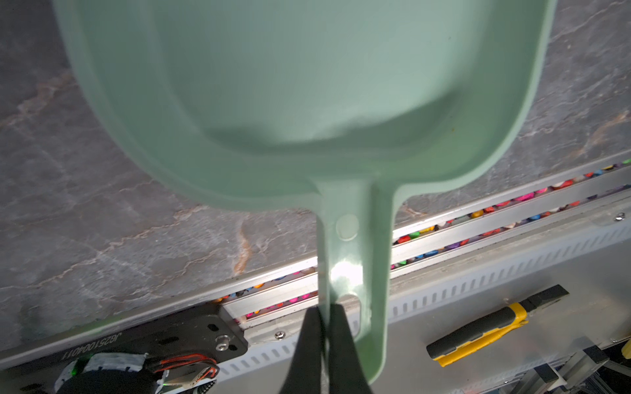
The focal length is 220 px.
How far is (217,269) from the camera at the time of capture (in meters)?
0.17

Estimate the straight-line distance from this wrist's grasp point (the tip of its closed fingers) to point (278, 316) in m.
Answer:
0.13

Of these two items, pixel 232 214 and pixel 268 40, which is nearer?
pixel 268 40

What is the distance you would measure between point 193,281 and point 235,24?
164 mm

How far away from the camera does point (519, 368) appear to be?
440 mm

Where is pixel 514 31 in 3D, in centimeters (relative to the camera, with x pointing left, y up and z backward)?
(-7.1, 5.6, -8.1)

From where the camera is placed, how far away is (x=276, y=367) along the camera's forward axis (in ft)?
0.81

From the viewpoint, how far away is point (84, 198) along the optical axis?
115 mm

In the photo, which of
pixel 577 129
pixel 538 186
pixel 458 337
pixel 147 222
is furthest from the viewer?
pixel 458 337

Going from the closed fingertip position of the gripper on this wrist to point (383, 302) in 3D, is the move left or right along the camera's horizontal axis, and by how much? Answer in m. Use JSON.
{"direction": "right", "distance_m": 0.027}

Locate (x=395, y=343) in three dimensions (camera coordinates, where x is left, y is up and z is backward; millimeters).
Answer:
(-95, -174, -276)

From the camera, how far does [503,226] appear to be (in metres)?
0.20

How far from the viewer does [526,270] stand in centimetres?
24.7

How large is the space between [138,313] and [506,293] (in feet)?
1.24

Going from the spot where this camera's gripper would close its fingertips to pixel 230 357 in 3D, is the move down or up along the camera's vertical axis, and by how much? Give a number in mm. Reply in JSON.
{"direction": "down", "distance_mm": 90}

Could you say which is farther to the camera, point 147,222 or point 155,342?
point 155,342

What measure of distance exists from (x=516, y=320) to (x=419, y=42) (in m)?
0.34

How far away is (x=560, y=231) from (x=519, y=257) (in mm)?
43

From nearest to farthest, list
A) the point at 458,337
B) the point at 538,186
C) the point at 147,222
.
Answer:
1. the point at 147,222
2. the point at 538,186
3. the point at 458,337

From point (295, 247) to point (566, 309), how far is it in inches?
17.00

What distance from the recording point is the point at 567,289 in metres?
0.29

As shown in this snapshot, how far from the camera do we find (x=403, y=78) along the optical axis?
3.62 inches

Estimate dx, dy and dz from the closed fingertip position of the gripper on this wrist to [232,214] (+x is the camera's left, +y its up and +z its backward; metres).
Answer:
(0.053, 0.039, -0.043)

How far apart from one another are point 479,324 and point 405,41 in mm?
328

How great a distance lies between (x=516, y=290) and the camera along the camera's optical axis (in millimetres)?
267

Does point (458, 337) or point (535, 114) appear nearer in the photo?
point (535, 114)

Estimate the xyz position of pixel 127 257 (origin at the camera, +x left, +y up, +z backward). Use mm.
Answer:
(120, -37, -139)
